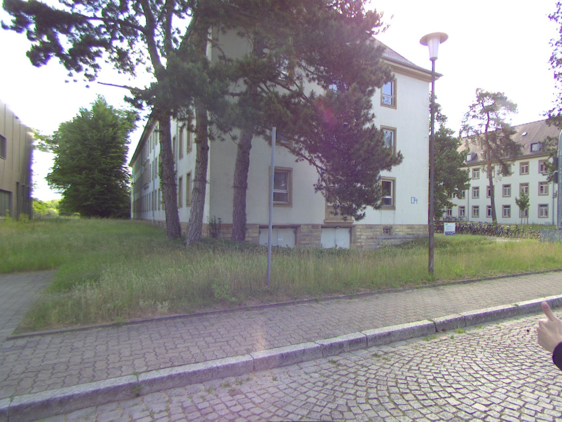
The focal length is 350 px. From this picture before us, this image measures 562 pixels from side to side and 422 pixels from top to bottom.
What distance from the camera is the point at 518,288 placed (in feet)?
22.5

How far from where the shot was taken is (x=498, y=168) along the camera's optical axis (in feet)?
166

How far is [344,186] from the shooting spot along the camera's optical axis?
1342 centimetres

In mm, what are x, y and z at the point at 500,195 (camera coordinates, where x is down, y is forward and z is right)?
(-2637, 59410, 39338)

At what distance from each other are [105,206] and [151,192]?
31.0 ft

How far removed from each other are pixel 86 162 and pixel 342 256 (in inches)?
1713

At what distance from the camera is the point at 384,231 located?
2432cm

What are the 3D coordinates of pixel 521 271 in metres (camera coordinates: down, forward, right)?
(1.53, 8.67, 6.31)

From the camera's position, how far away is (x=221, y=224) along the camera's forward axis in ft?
61.8

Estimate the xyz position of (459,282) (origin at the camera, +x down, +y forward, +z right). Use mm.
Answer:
(1516, 7413, 3966)

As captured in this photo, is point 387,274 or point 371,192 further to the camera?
point 371,192

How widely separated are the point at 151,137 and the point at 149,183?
5.29 meters

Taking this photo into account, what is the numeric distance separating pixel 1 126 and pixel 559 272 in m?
36.8

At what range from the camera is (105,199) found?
46.0 meters

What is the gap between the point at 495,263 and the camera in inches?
361

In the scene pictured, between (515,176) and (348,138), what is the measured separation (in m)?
59.2

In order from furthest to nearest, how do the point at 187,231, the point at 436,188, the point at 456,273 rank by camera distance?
the point at 436,188 > the point at 187,231 > the point at 456,273

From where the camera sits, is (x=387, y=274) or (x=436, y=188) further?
(x=436, y=188)

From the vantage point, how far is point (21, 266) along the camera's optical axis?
9.18m

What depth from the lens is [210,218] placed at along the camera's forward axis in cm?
1863

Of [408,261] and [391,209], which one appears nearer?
[408,261]

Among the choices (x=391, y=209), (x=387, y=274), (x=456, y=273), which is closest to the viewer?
(x=387, y=274)

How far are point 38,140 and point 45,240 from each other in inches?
2948
